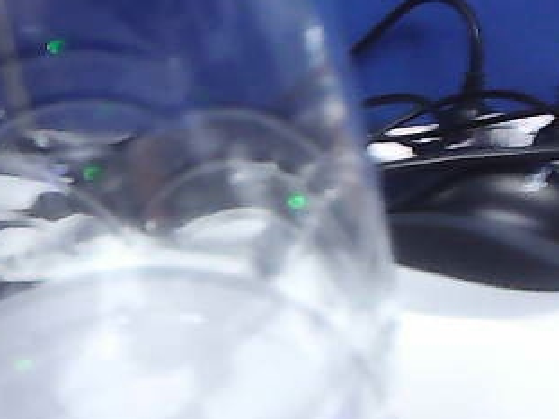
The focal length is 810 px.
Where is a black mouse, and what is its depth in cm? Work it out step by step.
Location: (514, 227)
Edges: (501, 168), (501, 285)
Span in pixels = 285 - 168 = 117 px
True span ≈ 4.2 cm
Distance = focal length * true span / span in pixels = 810 * 4.2 / 117 = 29.1 cm
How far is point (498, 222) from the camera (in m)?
0.284
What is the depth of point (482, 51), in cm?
49.3
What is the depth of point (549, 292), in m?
0.290
